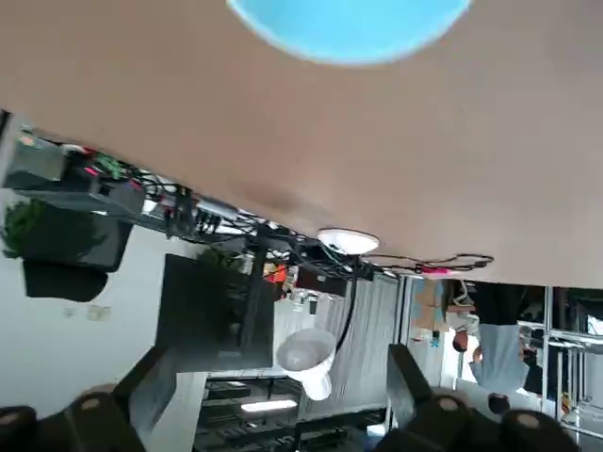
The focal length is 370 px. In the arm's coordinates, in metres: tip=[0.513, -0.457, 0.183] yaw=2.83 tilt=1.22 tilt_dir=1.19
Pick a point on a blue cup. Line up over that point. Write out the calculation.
Blue cup: at (349, 23)
Going straight down, the gripper lands: above the image
Error right in the image ≈ 0.003 m
Error up in the image ≈ -0.025 m
Image right, in the arm's axes = (cos(yaw), sin(yaw)) = (cos(2.83), sin(2.83)) = (-0.952, 0.307)
Image up, in the arm's axes = (-sin(yaw), cos(yaw)) = (-0.307, -0.952)
Move = error right * image right + error up * image up = 0.003 * (-0.952, 0.307) + (-0.025) * (-0.307, -0.952) = (0.005, 0.025) m
New position = tip + move = (0.513, -0.457) + (0.005, 0.025) = (0.518, -0.432) m
Distance to move = sqrt(0.005^2 + 0.025^2) = 0.025 m
Lined up before the move (within 0.02 m)? 0.025 >= 0.02, so no
